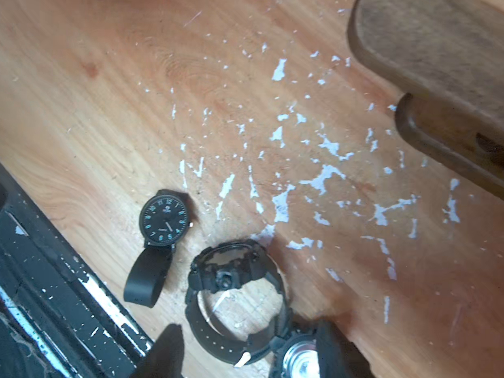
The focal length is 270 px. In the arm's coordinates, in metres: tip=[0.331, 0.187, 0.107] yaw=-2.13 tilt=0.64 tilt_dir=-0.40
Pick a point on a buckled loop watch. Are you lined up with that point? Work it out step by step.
Buckled loop watch: at (237, 277)
Spot straight below the gripper: (269, 286)
Offset right in the image ≈ -0.018 m
Offset up in the image ≈ 0.008 m
Image right, in the arm's axes = (cos(yaw), sin(yaw)) = (cos(-2.13), sin(-2.13)) = (-0.531, -0.848)
Image up, in the arm's axes = (-sin(yaw), cos(yaw)) = (0.848, -0.531)
Move = offset right × image right + offset up × image up = -0.018 × (-0.531, -0.848) + 0.008 × (0.848, -0.531) = (0.016, 0.011) m
New position = tip + move = (0.331, 0.187) + (0.016, 0.011) = (0.347, 0.198) m
Distance to move = √(0.016² + 0.011²) = 0.019 m
Lined up (within 0.02 m)? 0.019 < 0.02, so yes
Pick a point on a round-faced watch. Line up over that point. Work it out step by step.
Round-faced watch: at (163, 215)
Spot straight below the gripper: (269, 286)
Offset right in the image ≈ -0.072 m
Offset up in the image ≈ 0.043 m
Image right, in the arm's axes = (cos(yaw), sin(yaw)) = (cos(-2.13), sin(-2.13)) = (-0.531, -0.848)
Image up, in the arm's axes = (-sin(yaw), cos(yaw)) = (0.848, -0.531)
Move = offset right × image right + offset up × image up = -0.072 × (-0.531, -0.848) + 0.043 × (0.848, -0.531) = (0.075, 0.038) m
New position = tip + move = (0.331, 0.187) + (0.075, 0.038) = (0.406, 0.225) m
Distance to move = √(0.075² + 0.038²) = 0.084 m
Lined up already (within 0.02 m)? 0.084 ≥ 0.02, so no
